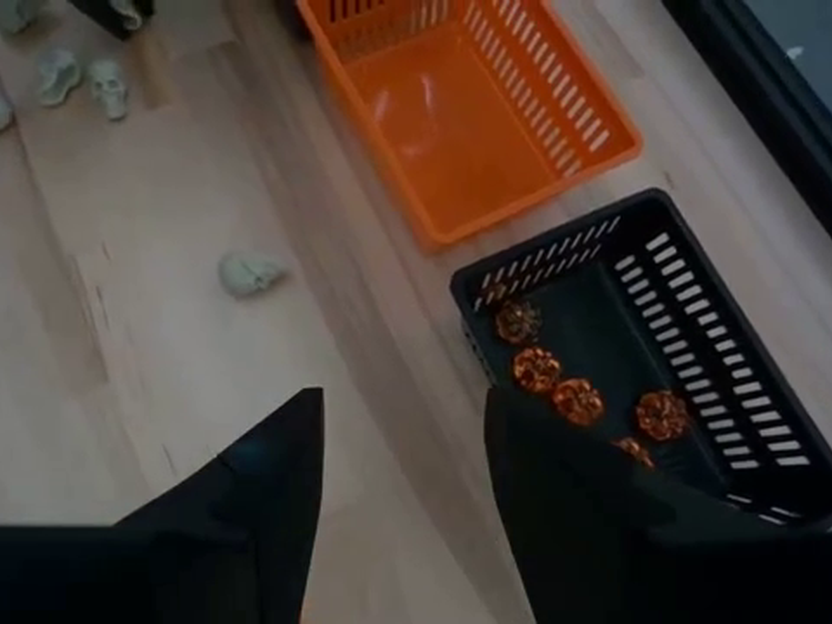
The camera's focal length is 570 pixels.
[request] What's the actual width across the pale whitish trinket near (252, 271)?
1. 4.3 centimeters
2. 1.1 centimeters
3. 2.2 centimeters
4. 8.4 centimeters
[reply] 3. 2.2 centimeters
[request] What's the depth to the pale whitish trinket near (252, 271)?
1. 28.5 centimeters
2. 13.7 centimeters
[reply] 1. 28.5 centimeters
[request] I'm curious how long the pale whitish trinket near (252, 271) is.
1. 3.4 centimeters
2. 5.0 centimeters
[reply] 1. 3.4 centimeters
